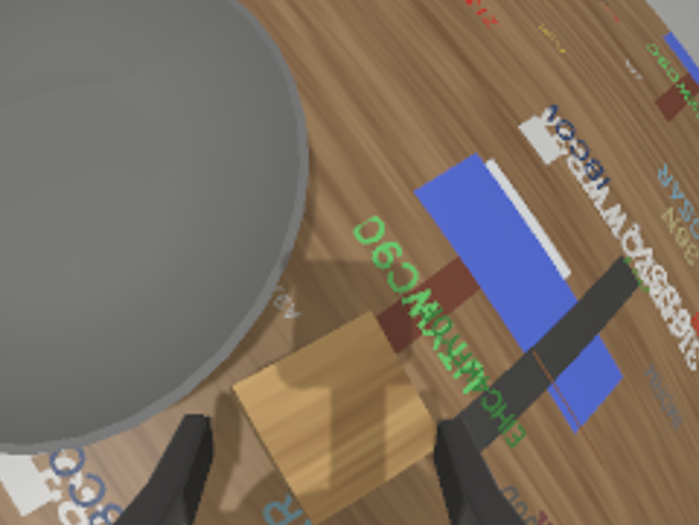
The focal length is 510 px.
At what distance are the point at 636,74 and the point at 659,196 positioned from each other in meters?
0.087

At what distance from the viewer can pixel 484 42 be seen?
0.240 meters

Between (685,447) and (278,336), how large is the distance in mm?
213

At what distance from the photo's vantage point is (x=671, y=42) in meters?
0.300

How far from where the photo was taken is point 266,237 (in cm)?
15.3

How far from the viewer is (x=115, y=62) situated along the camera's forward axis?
6.98 inches

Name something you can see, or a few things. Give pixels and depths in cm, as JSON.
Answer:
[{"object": "cube", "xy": [336, 418], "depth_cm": 13.0}, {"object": "bowl", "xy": [56, 199], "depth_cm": 16.2}]

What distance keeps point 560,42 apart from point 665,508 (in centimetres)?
25.9

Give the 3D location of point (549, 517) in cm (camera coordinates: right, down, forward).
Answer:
(8.4, 10.6, 18.1)

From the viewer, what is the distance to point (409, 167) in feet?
0.677

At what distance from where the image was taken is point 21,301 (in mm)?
149

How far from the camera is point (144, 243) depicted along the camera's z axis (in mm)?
166

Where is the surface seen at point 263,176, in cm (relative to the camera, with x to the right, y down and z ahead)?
(-2.8, -2.8, 16.4)

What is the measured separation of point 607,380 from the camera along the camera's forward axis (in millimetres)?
205
